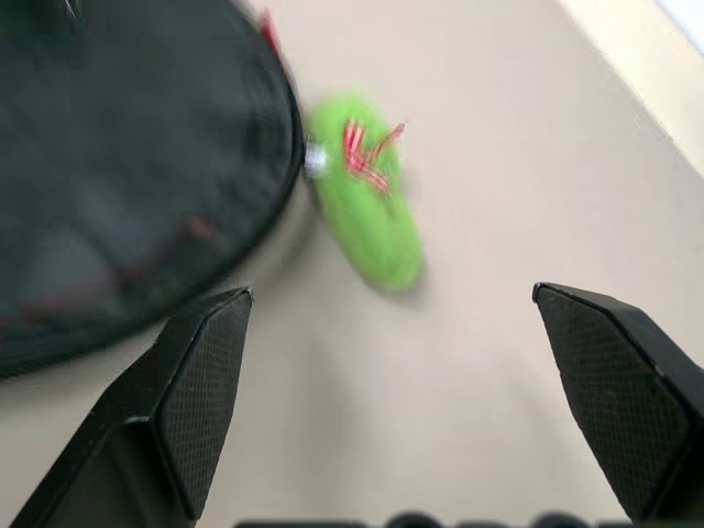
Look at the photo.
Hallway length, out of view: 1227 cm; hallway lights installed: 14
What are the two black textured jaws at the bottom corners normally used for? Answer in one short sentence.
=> They are used to grip and pick up objects.
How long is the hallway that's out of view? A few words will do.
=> 1227 cm long
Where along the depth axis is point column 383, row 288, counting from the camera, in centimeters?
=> I'd estimate 19.6 cm.
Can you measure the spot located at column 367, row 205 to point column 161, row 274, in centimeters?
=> Looks like 8.7 cm.
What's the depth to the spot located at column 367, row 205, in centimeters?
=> 18.6 cm from the camera.
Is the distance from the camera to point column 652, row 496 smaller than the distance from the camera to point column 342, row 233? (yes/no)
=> yes
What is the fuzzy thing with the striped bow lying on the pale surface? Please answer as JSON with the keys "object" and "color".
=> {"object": "fuzzy elongated item, possibly a plush toy", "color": "green"}
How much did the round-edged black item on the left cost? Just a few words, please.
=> Can't tell from the photo.
